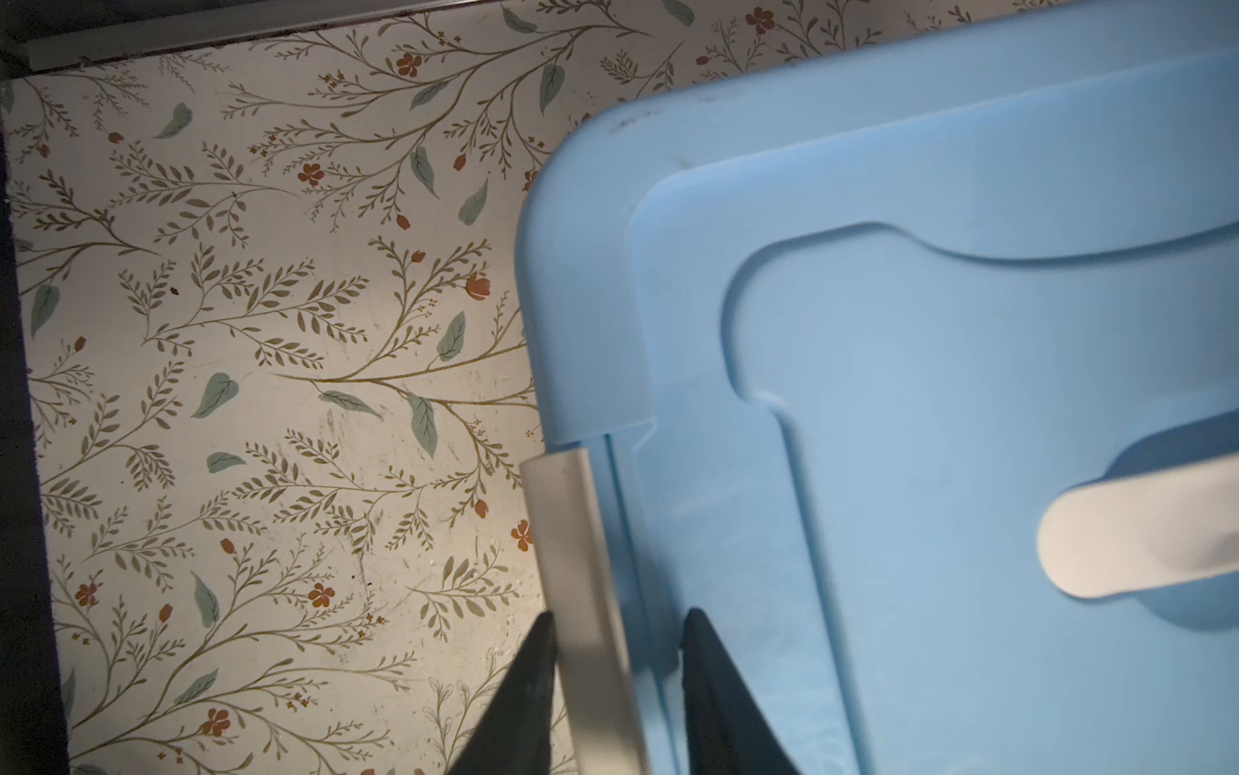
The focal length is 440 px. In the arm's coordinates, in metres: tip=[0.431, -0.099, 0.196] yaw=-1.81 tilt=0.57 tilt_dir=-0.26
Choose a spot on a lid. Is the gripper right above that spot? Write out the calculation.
Lid: pixel (879, 272)
Spot straight below the gripper: (616, 639)
Offset right in the picture ≈ 0.063 m
Offset up in the picture ≈ 0.076 m
Picture right, in the arm's axes = (cos(yaw), sin(yaw)) = (cos(-1.81), sin(-1.81)) = (-0.237, -0.972)
Picture up, in the arm's axes = (-sin(yaw), cos(yaw)) = (0.972, -0.237)
Move = offset right * picture right + offset up * picture up = 0.063 * (-0.237, -0.972) + 0.076 * (0.972, -0.237) = (0.059, -0.079) m
Goal = tip + move = (0.431, -0.099) + (0.059, -0.079) = (0.490, -0.178) m
Length of the move = sqrt(0.059^2 + (-0.079)^2) = 0.099 m
Lined up (within 0.02 m)? 0.099 >= 0.02, so no
